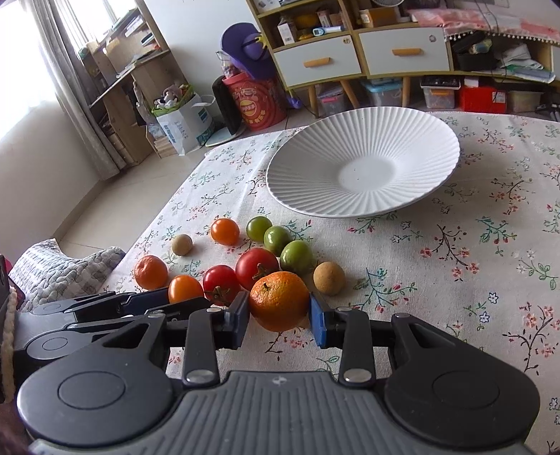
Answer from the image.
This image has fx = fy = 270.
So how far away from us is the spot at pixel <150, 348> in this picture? 63 mm
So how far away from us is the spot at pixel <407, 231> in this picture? 216 mm
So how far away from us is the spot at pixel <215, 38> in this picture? 1256 mm
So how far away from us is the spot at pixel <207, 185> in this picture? 426 mm
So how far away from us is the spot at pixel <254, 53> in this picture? 1092 mm
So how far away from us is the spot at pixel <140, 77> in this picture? 1338 mm
